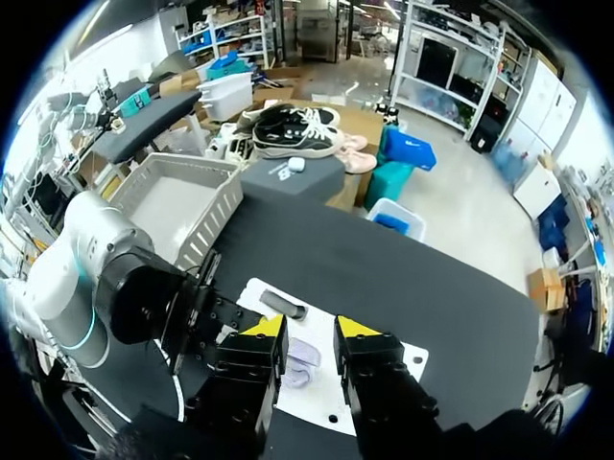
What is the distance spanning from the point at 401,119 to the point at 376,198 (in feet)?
5.673

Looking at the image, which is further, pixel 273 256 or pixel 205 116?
pixel 205 116

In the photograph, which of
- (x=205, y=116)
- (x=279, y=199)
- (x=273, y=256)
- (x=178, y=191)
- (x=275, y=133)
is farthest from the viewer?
(x=205, y=116)

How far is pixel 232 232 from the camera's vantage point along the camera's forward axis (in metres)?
0.350

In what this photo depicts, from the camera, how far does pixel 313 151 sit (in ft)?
1.953

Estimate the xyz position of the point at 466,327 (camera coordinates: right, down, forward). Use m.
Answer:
(0.271, 0.151, 0.252)

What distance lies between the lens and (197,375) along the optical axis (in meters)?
0.225

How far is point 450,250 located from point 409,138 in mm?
808

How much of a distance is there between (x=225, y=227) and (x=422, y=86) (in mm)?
3050

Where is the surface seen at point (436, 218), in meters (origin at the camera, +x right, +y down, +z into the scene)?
(0.932, -0.170, 1.304)

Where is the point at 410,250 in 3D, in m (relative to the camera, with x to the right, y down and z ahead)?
(0.174, 0.018, 0.327)

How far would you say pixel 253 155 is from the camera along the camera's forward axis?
0.707 m

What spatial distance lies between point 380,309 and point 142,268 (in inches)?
11.60

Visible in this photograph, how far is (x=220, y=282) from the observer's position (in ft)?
0.995

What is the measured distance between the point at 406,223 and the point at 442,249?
16.72 inches

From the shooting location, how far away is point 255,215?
367 millimetres

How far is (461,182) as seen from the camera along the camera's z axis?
1.518 m

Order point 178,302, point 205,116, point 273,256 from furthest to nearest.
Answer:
point 205,116, point 273,256, point 178,302

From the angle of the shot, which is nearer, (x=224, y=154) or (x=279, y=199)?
(x=279, y=199)

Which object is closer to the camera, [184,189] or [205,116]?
[184,189]

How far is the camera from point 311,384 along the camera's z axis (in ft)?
0.727

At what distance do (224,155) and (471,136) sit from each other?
3.014 meters

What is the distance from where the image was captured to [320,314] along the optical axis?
0.271 meters
